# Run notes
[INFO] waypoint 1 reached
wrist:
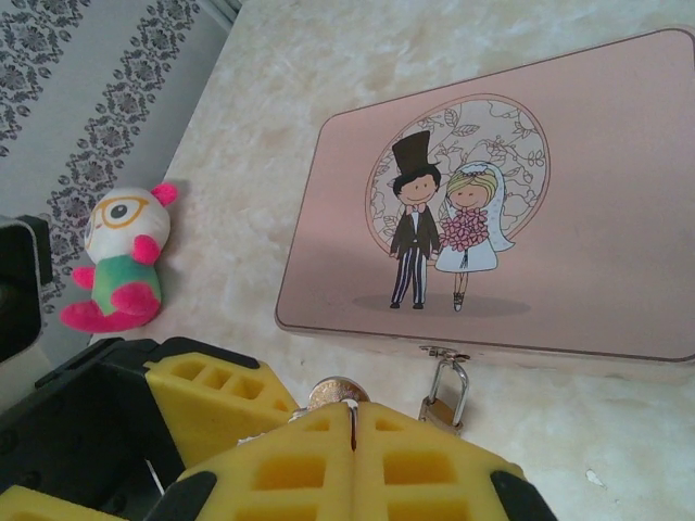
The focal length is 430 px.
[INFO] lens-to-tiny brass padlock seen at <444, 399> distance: 30.4 cm.
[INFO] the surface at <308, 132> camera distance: 49.3 cm.
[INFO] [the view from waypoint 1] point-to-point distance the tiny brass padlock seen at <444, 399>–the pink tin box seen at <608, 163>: 18.4 cm.
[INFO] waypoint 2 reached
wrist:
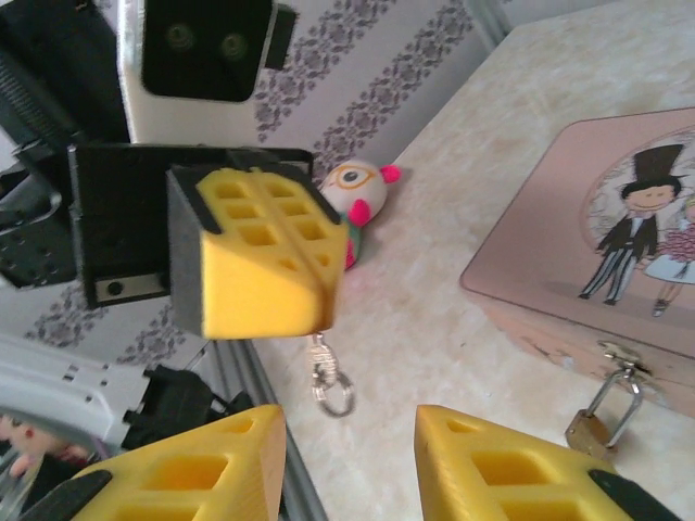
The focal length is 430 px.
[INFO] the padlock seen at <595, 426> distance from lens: 26.1 cm.
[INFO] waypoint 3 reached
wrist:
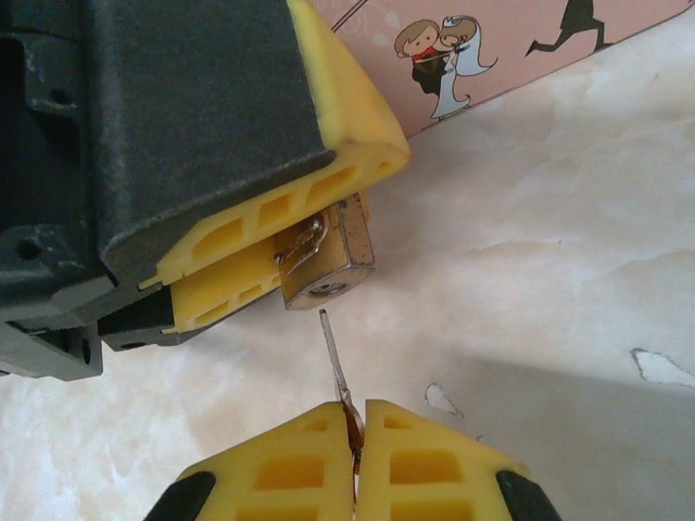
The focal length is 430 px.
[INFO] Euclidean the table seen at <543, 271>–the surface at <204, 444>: 12.4 cm.
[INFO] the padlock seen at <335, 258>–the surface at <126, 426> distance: 13.3 cm.
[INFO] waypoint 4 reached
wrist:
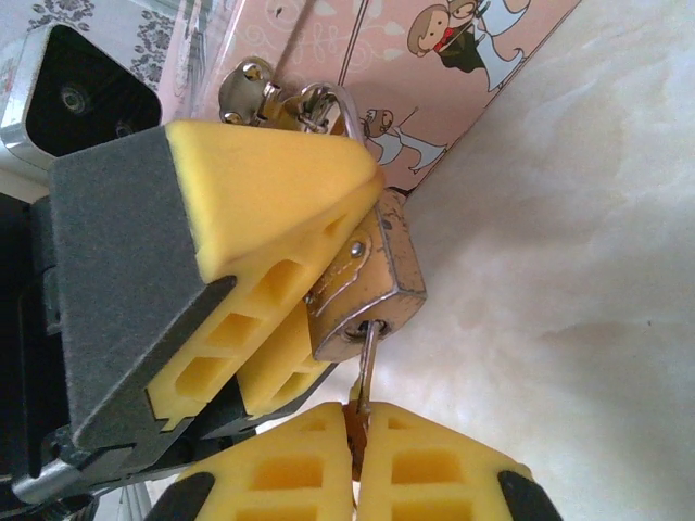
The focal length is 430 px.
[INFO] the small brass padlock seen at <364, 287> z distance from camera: 8.2 cm.
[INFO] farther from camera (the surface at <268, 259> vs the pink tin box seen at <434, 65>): The pink tin box seen at <434, 65>.
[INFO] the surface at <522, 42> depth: 12.3 cm.
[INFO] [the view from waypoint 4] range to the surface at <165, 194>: 7.2 cm.
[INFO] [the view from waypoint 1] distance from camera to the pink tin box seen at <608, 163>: 21.4 cm.
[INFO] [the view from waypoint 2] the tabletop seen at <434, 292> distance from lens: 46.5 cm.
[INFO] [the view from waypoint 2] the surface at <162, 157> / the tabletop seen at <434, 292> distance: 35.8 cm.
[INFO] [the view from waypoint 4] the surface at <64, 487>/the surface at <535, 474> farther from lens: The surface at <535, 474>.
